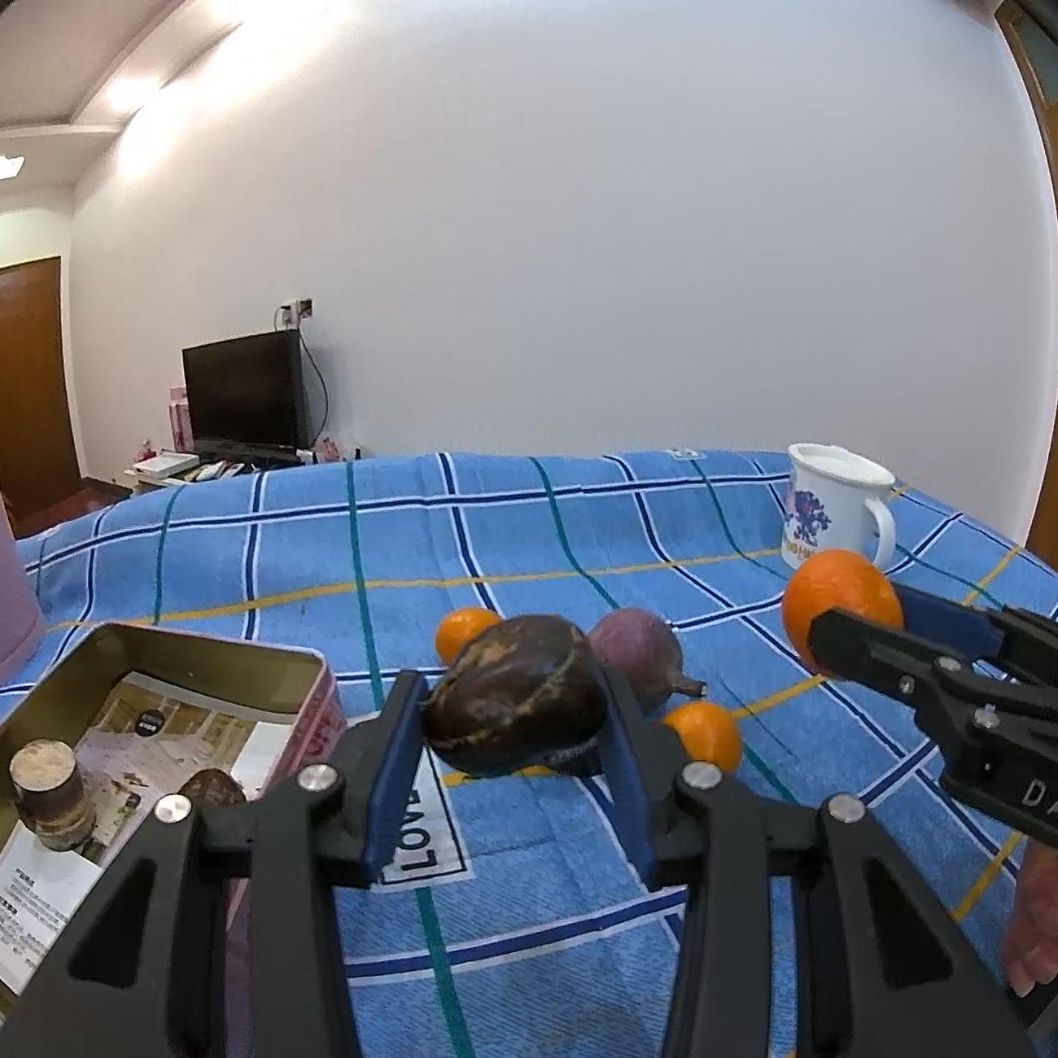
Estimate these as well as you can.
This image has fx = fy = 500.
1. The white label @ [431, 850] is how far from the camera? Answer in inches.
roughly 6.3 in
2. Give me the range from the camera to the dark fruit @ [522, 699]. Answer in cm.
roughly 9.5 cm
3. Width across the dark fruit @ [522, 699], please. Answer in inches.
roughly 1.5 in
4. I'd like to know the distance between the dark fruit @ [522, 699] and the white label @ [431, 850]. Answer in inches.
roughly 4.3 in
